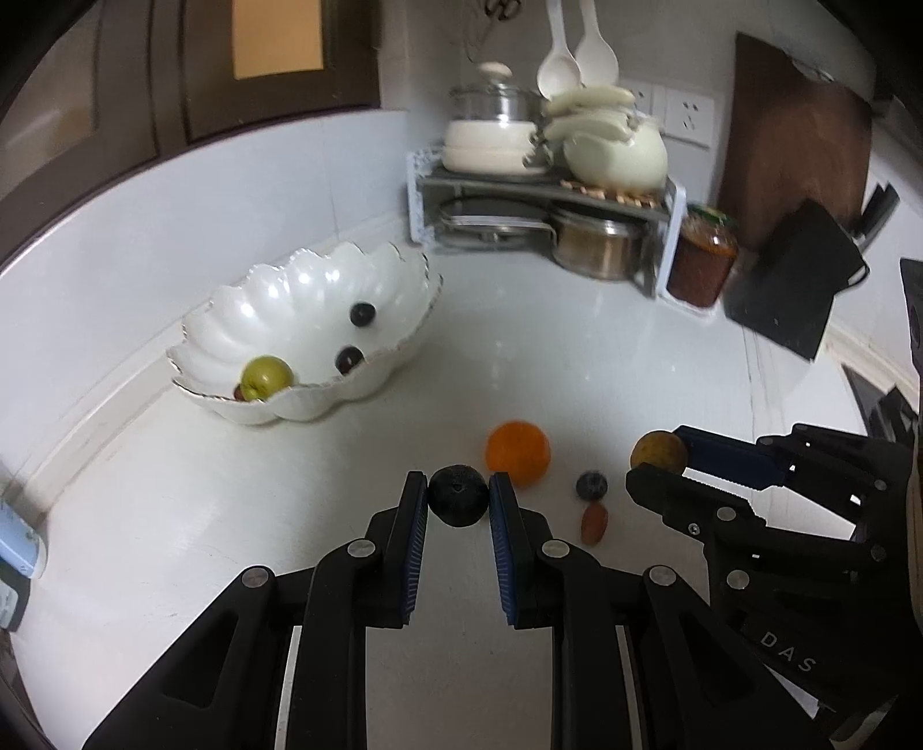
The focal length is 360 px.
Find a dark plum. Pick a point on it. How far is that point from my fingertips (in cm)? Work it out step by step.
Where the fingertips would meet: pixel (456, 484), depth ~ 13.1 cm
Dark plum: pixel (458, 495), depth ~ 11.5 cm
Forward = object depth - fingertip depth = 11.5 - 13.1 = -1.6 cm
Right of the fingertips ~ 0.0 cm
Down from the fingertips ~ 0.0 cm
Total distance = sqrt(forward**2 + right**2 + down**2) = sqrt((-1.6)**2 + 0.0**2 + 0.0**2) = 1.6 cm
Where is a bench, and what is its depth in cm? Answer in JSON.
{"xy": [548, 358], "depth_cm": 34.5}
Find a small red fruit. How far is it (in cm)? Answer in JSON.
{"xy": [594, 522], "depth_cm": 20.4}
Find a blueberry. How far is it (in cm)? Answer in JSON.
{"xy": [592, 484], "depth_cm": 22.4}
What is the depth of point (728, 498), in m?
0.09
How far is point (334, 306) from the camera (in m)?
0.41
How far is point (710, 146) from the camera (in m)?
0.36
